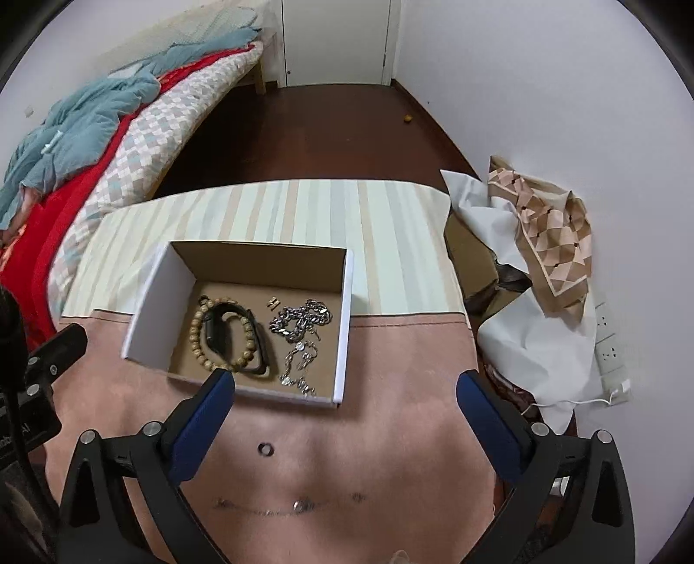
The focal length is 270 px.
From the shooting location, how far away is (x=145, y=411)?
202mm

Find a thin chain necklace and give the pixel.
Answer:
(302, 506)

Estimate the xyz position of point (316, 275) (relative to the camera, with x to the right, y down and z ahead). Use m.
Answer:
(-0.027, -0.019, 0.252)

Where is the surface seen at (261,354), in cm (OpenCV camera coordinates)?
(-7.4, 5.3, 22.5)

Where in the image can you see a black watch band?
(217, 332)

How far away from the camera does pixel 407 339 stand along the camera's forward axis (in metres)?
0.255

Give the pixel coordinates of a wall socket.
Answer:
(612, 343)

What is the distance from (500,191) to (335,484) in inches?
33.05

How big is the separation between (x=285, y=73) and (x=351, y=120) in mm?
944

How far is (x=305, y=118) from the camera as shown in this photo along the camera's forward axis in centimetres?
134.8

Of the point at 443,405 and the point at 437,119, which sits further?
the point at 437,119

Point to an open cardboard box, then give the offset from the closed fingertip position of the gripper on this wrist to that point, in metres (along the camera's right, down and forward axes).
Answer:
[143,300], offset (-0.180, -0.032, 0.059)

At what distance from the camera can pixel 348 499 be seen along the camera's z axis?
0.181m

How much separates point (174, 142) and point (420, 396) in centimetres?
74.8

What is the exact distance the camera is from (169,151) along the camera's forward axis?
48.2 centimetres

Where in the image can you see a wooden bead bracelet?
(195,330)

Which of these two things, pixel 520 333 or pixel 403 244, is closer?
pixel 403 244

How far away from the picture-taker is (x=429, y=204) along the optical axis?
1.161ft

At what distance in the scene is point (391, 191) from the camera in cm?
35.9

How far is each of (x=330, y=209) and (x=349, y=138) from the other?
1142 mm

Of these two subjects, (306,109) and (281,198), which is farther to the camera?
(306,109)

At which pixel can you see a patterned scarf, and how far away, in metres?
(551, 243), 0.531 metres

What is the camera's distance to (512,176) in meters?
0.662
